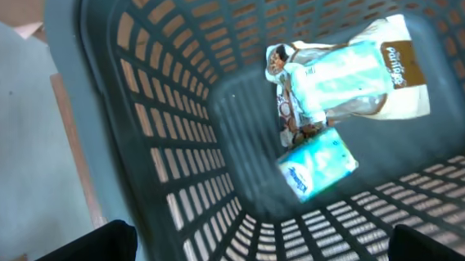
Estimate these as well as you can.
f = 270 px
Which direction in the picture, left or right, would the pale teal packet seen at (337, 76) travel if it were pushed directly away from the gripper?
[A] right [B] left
A

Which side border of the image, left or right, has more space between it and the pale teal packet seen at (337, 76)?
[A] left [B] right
A

